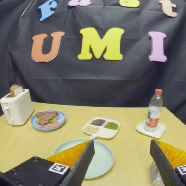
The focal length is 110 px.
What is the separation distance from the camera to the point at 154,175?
0.190 metres

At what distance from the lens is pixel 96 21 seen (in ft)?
2.521

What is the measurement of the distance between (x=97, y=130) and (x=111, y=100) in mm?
468

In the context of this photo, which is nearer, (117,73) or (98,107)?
(98,107)

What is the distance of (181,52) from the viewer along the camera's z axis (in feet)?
2.315

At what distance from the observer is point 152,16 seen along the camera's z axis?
685 millimetres

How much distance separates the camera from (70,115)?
67.9 centimetres

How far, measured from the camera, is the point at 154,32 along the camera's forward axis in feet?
2.374

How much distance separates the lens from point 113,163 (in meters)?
0.299

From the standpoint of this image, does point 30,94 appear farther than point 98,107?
Yes

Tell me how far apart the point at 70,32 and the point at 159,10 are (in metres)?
0.852

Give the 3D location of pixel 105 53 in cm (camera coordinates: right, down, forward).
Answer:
(8.1, -35.8, 84.9)

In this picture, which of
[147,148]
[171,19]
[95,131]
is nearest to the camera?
[147,148]

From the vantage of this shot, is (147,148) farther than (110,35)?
No

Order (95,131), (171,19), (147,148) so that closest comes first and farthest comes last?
1. (147,148)
2. (95,131)
3. (171,19)

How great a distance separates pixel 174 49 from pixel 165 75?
30.0 cm

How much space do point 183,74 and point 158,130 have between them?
68.7 centimetres

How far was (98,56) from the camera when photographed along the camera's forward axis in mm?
860

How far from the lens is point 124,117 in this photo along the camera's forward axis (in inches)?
24.78

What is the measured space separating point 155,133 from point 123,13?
41.48 inches

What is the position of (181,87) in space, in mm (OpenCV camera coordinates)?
(764, -60, 778)

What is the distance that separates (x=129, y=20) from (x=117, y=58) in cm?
41.4

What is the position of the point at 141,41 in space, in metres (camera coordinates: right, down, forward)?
(0.362, -0.491, 0.778)
